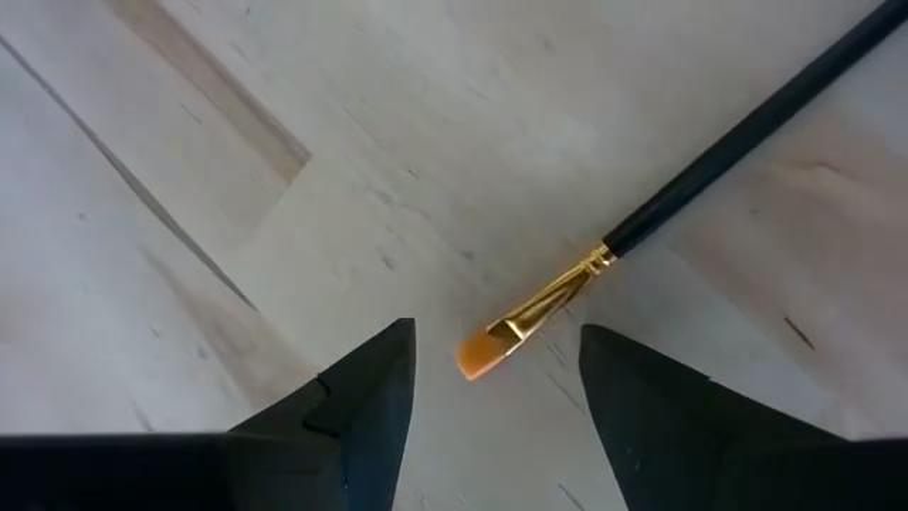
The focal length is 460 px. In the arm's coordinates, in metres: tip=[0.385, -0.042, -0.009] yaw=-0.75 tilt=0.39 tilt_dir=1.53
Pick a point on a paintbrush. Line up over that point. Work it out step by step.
Paintbrush: at (720, 156)
Spot straight below the gripper: (500, 340)
Offset right in the picture ≈ 0.041 m
Offset up in the picture ≈ 0.038 m
Picture right, in the arm's axes = (cos(yaw), sin(yaw)) = (cos(-0.75), sin(-0.75)) = (0.732, -0.682)
Picture up, in the arm's axes = (-sin(yaw), cos(yaw)) = (0.682, 0.732)
Move = offset right · picture right + offset up · picture up = 0.041 · (0.732, -0.682) + 0.038 · (0.682, 0.732) = (0.056, 0.000) m
Goal = tip + move = (0.385, -0.042) + (0.056, 0.000) = (0.441, -0.042) m
Length of the move = √(0.056² + 0.000²) = 0.056 m
Lined up already (within 0.02 m)? 0.056 ≥ 0.02, so no
